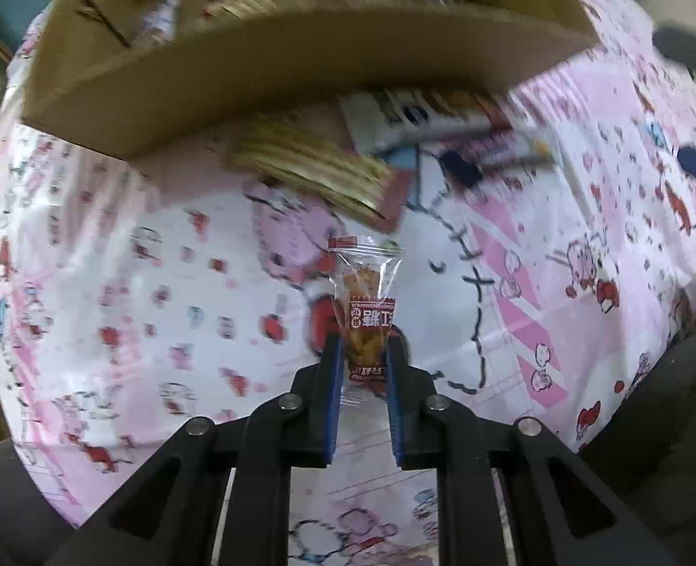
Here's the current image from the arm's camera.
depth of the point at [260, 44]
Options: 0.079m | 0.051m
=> 0.079m
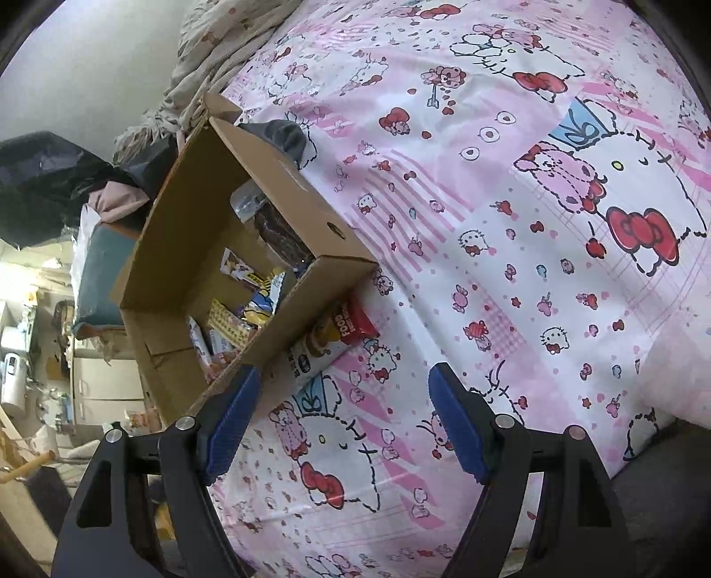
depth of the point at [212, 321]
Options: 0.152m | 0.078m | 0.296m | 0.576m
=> 0.296m
